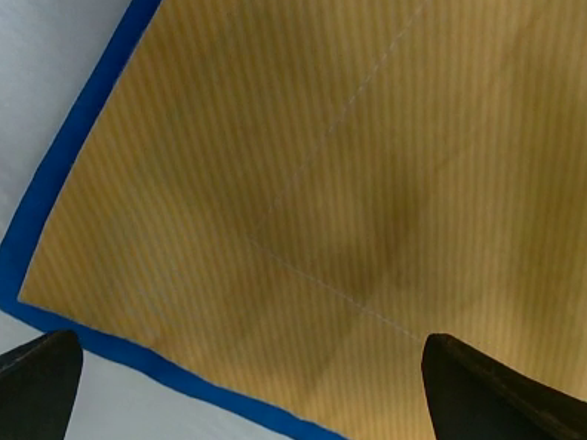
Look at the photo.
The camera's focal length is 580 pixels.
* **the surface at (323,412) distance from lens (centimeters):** 17.7
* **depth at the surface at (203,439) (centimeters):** 18.3
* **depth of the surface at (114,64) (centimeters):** 12.1
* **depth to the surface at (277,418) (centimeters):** 17.9
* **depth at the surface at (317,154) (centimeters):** 13.2
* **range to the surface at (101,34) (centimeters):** 11.8
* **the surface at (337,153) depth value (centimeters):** 13.2
